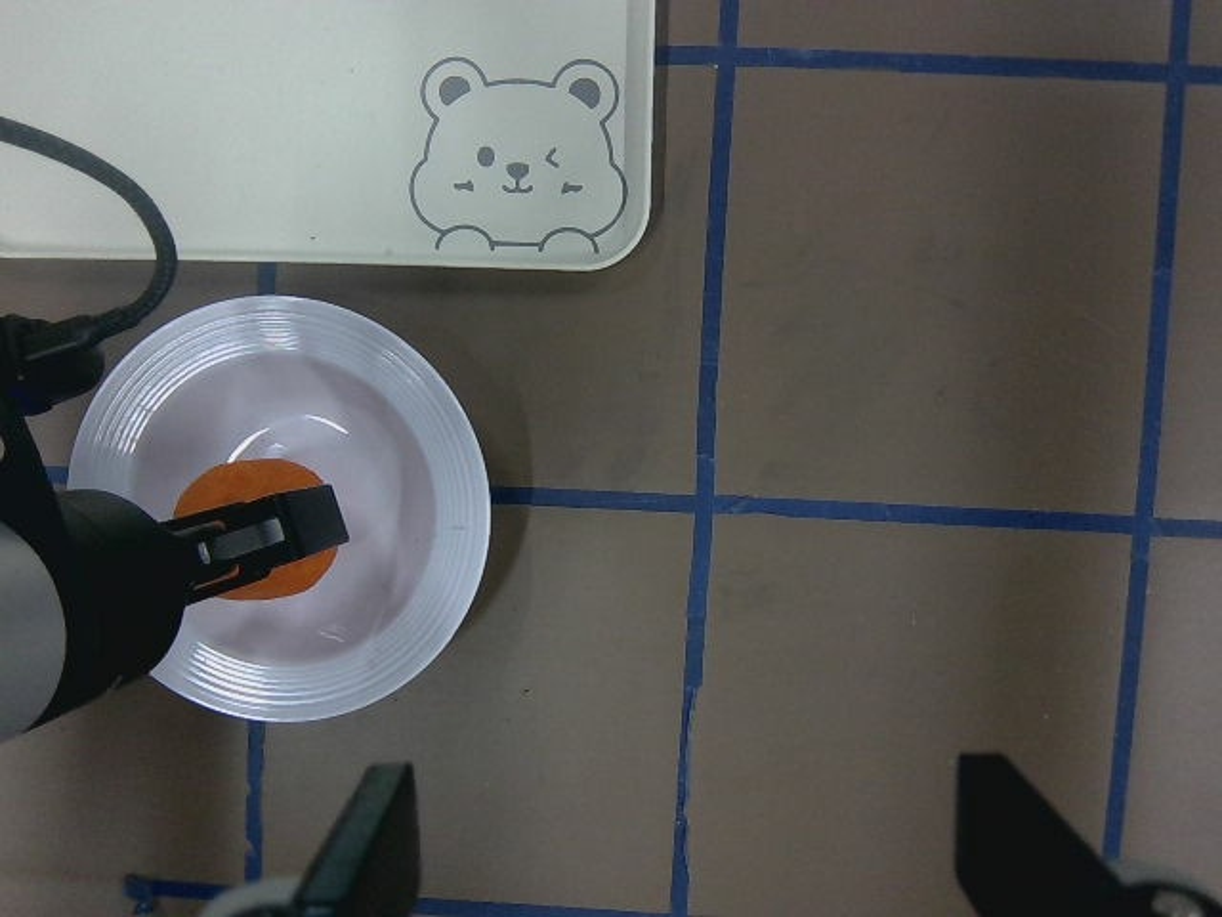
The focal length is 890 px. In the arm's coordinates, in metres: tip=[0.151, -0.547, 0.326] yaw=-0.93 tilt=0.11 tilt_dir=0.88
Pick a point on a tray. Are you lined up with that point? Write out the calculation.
Tray: pixel (358, 132)
Going straight down, the gripper lands at: (655, 561)
Gap right in the picture ≈ -0.156 m
Gap up in the picture ≈ 0.235 m
Picture right, in the arm's axes = (cos(yaw), sin(yaw)) = (cos(-0.93), sin(-0.93)) = (0.598, -0.802)
Picture up, in the arm's axes = (-sin(yaw), cos(yaw)) = (0.802, 0.598)
Move = gap right · picture right + gap up · picture up = -0.156 · (0.598, -0.802) + 0.235 · (0.802, 0.598) = (0.095, 0.266) m
Goal = tip + move = (0.151, -0.547) + (0.095, 0.266) = (0.246, -0.281) m
Length of the move = √(0.095² + 0.266²) = 0.282 m
Lined up (within 0.02 m)? 0.282 ≥ 0.02, so no
